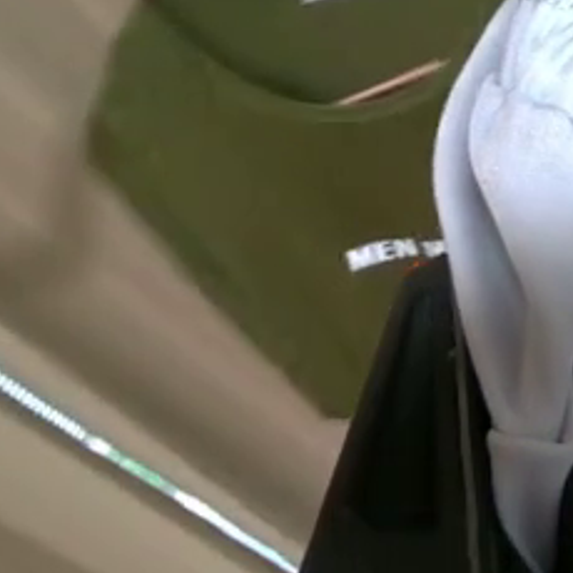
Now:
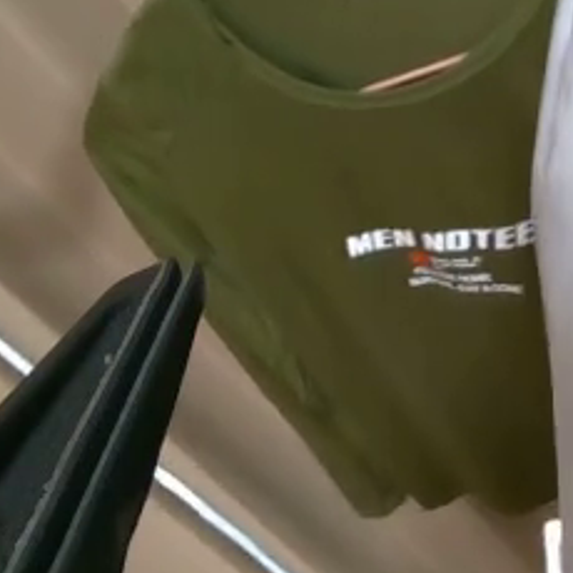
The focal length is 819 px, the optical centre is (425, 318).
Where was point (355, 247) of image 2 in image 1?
[356, 261]
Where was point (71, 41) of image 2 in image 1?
[48, 73]
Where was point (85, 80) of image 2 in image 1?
[67, 112]
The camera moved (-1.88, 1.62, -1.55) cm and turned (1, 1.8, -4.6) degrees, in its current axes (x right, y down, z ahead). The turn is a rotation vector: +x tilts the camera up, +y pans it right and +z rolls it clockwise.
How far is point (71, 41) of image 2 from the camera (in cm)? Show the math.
Same point in image 1: (48, 73)
Lens distortion: small
With the camera's turn undone = (48, 73) rotated by (-1, -1.8, 4.6) degrees = (39, 54)
Disparity in x = 39 - 71 = -32 px
Pixels from centre = 39 - 425 = -386 px
Depth = (focal length * move right - pixels from centre * move ahead) / disparity = (819 * (-1.88) - (-386) * (-1.55)) / (-32) = (-1539.72 - 598.3) / (-32) = -2138.02 / (-32) = 66.8 cm
